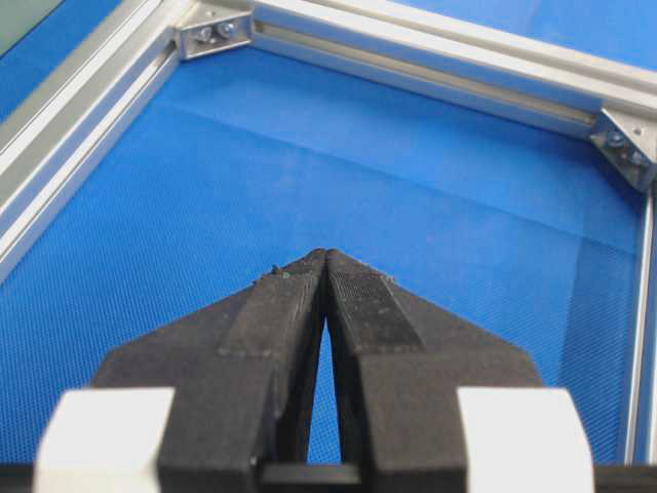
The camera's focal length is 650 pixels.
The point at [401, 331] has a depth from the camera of 0.088 m.
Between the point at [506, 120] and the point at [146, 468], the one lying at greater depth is the point at [506, 120].
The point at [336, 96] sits 0.321 m from the camera.
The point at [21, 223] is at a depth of 0.254 m.
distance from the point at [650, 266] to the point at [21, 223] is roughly 0.247 m
